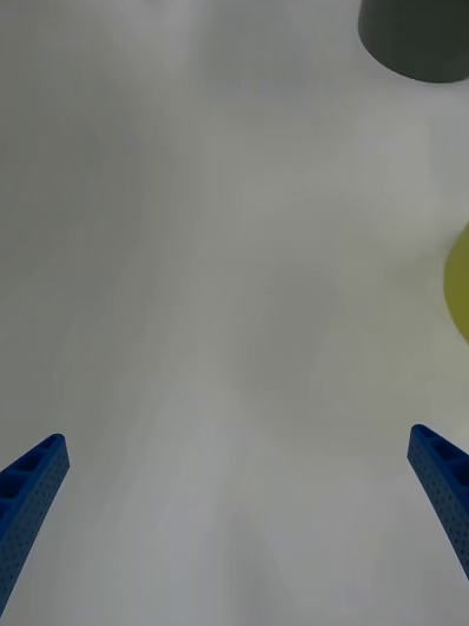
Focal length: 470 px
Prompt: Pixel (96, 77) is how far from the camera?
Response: 19.0 inches

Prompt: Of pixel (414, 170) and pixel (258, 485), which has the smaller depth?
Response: pixel (258, 485)

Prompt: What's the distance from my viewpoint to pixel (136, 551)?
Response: 12.2 inches

